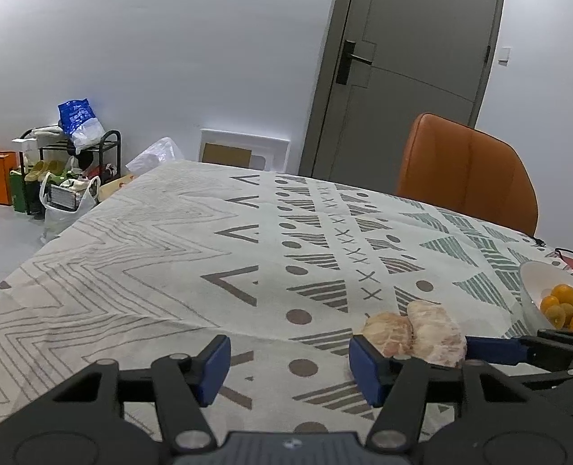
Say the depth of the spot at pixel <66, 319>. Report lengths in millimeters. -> ~183 millimeters
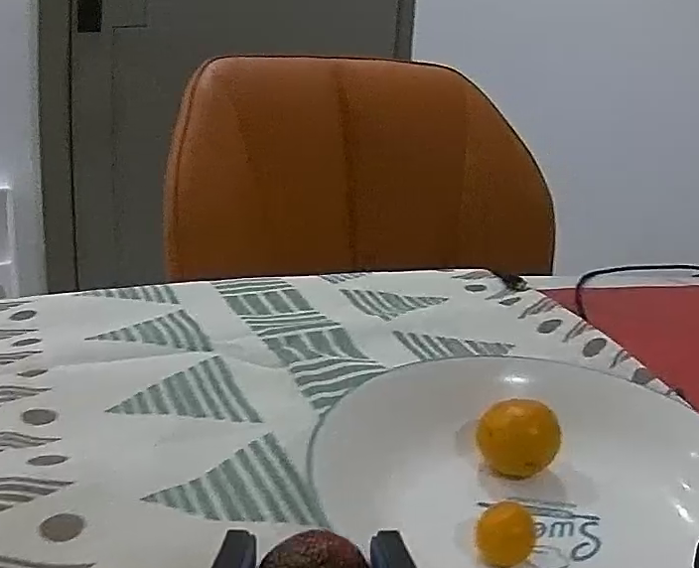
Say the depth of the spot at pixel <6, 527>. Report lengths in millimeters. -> ~263 millimeters
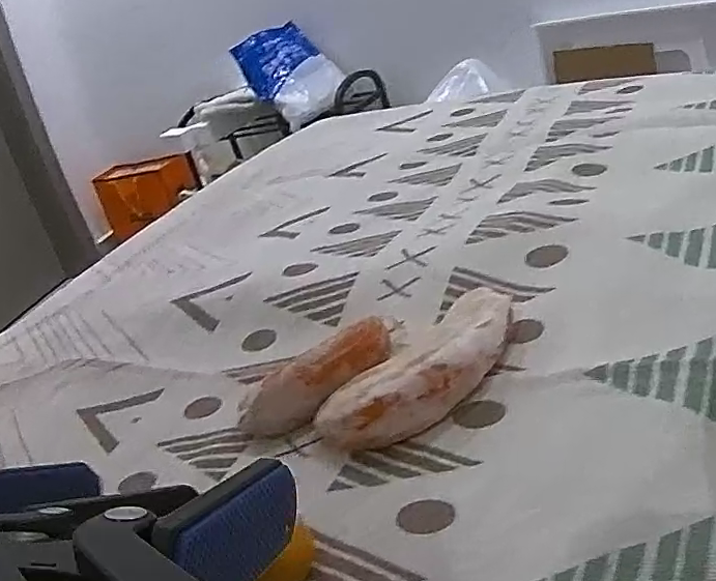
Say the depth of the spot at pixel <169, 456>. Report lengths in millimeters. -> ~298 millimeters
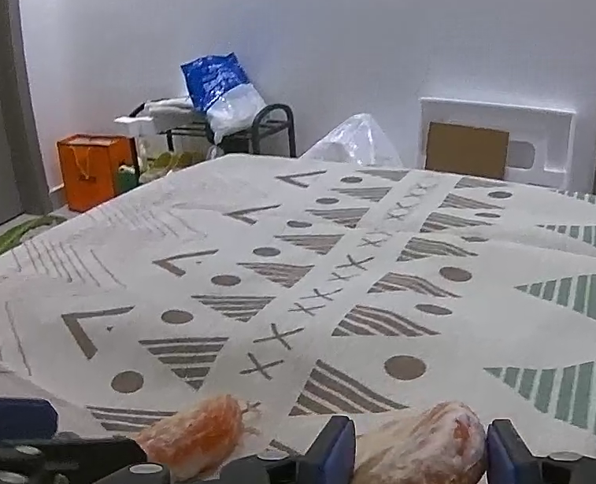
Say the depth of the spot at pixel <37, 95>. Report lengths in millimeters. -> ~2568 millimeters
